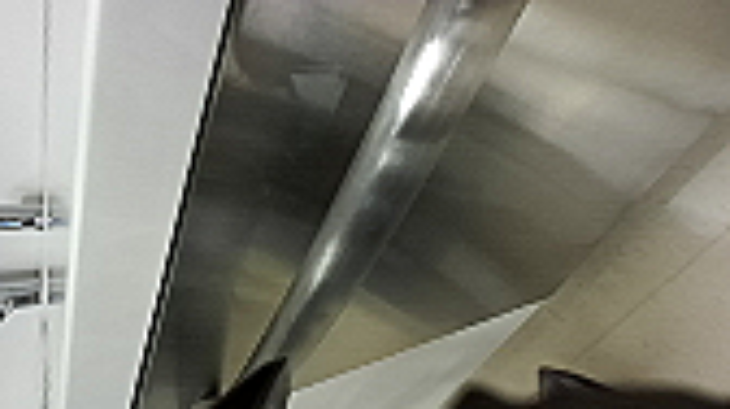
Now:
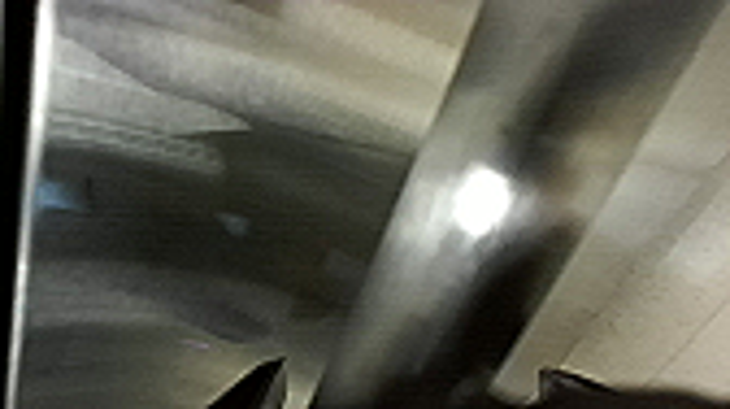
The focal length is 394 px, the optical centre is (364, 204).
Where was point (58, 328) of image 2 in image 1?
[215, 150]
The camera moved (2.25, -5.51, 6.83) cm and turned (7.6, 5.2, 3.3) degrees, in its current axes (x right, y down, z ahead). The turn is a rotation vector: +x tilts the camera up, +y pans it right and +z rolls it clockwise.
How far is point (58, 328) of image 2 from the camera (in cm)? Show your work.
In image 1: (215, 150)
Lens distortion: small
Corrected for the turn = (215, 150) rotated by (-7.6, -5.2, -3.3) degrees = (172, 211)
Shift in y = 211 - 328 = -117 px
Pixels from centre = 211 - 204 = 7 px
Depth = (focal length * move down - pixels from centre * move ahead) / shift = (394 * (-5.51) - 7 * 6.83) / (-117) = (-2170.94 - 47.81) / (-117) = -2218.75 / (-117) = 19.0 cm
